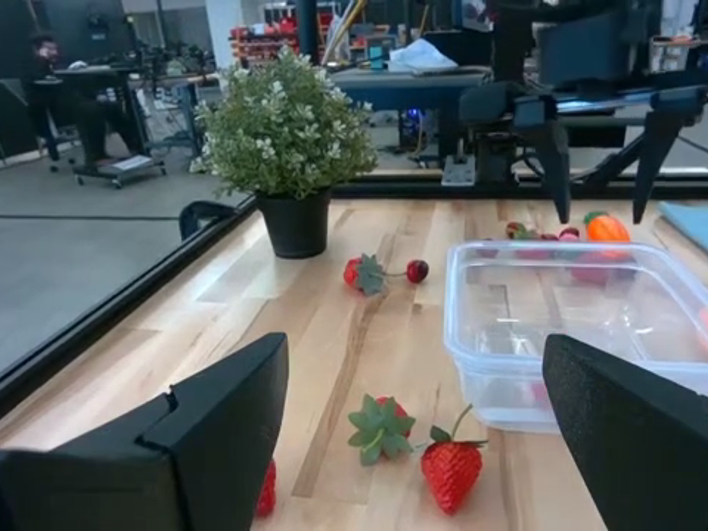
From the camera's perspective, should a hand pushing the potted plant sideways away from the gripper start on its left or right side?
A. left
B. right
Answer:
B
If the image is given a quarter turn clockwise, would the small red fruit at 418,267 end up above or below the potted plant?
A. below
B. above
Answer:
A
